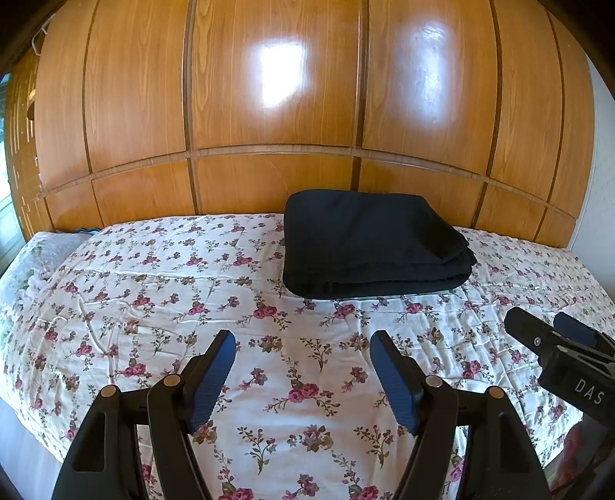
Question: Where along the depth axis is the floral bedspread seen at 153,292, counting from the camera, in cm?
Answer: 31.6 cm

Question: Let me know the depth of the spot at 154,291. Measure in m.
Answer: 0.317 m

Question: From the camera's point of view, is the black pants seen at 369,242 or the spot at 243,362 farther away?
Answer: the black pants seen at 369,242

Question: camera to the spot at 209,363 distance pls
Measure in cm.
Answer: 8.3 cm

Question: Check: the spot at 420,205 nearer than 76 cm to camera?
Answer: yes

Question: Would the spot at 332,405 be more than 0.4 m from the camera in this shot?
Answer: no

